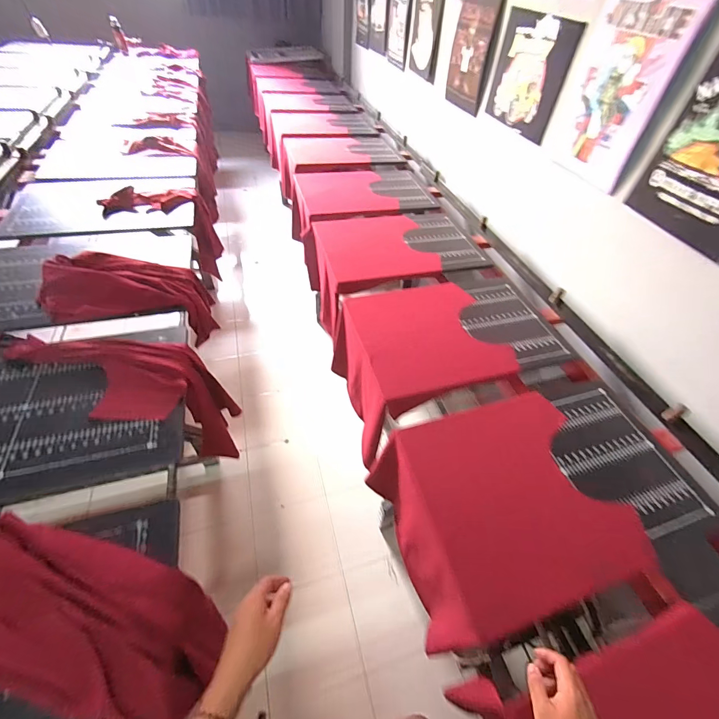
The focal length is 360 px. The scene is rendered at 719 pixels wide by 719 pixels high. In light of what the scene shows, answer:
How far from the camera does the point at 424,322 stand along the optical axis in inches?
43.11

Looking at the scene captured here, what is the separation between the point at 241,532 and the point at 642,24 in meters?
2.105

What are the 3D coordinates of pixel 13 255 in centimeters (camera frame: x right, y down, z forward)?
(-121.8, -36.6, 133.5)

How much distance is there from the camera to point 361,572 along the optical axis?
144.4 cm

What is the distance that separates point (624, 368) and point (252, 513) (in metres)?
1.502

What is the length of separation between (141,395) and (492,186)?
165.5 cm

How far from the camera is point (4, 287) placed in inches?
46.81

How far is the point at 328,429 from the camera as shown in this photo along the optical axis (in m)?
1.856

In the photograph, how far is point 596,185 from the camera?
3.581 feet

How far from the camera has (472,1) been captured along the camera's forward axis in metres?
1.556

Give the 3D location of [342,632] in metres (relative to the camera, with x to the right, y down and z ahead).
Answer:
(-0.054, 0.968, 1.262)

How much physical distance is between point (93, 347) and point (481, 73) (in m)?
1.860

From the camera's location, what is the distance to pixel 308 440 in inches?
71.76

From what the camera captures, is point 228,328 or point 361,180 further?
point 228,328

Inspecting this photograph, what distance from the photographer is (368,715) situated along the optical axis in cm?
113.3

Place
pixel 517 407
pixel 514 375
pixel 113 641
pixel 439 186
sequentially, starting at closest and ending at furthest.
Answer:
pixel 113 641, pixel 517 407, pixel 514 375, pixel 439 186

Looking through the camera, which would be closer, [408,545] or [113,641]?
[113,641]

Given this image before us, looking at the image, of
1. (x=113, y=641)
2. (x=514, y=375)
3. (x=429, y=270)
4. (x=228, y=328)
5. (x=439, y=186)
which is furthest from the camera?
(x=228, y=328)

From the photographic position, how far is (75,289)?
106.6 centimetres

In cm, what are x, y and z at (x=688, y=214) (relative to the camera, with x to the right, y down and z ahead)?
(83.1, -36.4, 84.9)

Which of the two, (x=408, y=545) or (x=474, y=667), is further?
(x=474, y=667)

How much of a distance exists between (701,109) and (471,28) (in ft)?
4.067

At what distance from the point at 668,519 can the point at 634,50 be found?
1.180m
